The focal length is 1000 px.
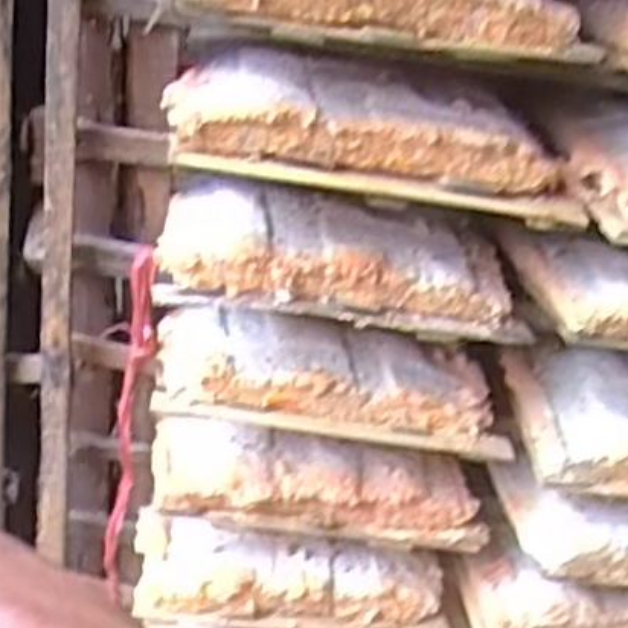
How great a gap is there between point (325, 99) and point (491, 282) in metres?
0.154

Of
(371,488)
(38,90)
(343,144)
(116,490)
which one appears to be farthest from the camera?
(116,490)

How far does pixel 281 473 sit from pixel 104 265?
185 mm

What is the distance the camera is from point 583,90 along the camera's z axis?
0.639m

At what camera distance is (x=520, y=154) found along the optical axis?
0.569 metres

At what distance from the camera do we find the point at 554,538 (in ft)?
2.229

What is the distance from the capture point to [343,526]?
0.683 metres

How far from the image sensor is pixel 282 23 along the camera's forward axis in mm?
523

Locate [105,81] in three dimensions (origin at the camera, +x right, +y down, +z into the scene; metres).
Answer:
(-0.127, -0.142, 0.614)

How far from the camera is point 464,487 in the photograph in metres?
0.723

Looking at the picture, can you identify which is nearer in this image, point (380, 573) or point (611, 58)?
point (611, 58)

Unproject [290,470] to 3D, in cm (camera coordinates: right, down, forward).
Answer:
(-1.6, 10.7, 68.2)

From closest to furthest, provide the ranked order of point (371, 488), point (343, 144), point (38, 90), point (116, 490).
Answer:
point (343, 144) → point (38, 90) → point (371, 488) → point (116, 490)

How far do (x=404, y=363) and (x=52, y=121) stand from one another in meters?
0.273

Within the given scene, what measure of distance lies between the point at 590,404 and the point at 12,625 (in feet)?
1.651

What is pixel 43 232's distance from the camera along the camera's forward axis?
2.156ft

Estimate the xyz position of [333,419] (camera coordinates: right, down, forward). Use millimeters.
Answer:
(12, 68, 640)

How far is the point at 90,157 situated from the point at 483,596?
418mm

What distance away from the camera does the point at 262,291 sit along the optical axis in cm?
60.1

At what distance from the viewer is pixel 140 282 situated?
2.210ft

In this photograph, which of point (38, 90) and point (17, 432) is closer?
point (38, 90)

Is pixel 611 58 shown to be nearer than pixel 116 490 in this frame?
Yes

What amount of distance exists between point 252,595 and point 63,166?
31.1cm
